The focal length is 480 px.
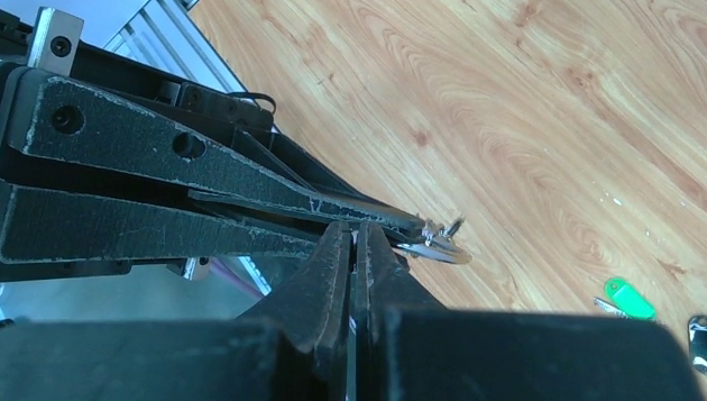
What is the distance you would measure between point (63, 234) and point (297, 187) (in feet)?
0.218

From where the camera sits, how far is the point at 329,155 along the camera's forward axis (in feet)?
1.794

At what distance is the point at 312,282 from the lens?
94mm

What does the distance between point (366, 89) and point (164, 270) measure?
33.0 centimetres

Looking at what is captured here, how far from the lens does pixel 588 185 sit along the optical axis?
0.462 meters

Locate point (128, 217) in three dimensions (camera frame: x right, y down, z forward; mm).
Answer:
(-65, 5, 138)

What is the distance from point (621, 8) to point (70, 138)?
0.512m

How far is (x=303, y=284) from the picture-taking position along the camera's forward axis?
94mm

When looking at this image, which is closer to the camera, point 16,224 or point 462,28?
point 16,224

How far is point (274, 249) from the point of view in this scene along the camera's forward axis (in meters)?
0.153

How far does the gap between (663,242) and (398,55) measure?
320mm

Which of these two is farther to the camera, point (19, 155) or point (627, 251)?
point (627, 251)

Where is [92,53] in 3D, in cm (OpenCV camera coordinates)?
(-8.4, -4.7, 15.1)

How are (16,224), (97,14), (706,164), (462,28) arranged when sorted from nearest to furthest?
(16,224) < (706,164) < (462,28) < (97,14)

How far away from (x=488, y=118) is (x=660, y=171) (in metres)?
0.165

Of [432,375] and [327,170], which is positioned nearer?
[432,375]

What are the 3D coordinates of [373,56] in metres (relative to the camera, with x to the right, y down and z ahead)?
(0.022, -0.164, 0.540)

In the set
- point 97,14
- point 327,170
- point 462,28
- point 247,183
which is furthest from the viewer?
point 97,14

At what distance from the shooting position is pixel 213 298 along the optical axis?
57.2cm

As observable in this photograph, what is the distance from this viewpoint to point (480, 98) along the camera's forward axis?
0.499 m

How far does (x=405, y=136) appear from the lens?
521 millimetres

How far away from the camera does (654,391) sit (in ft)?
0.103

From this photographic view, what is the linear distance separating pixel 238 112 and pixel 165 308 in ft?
1.553
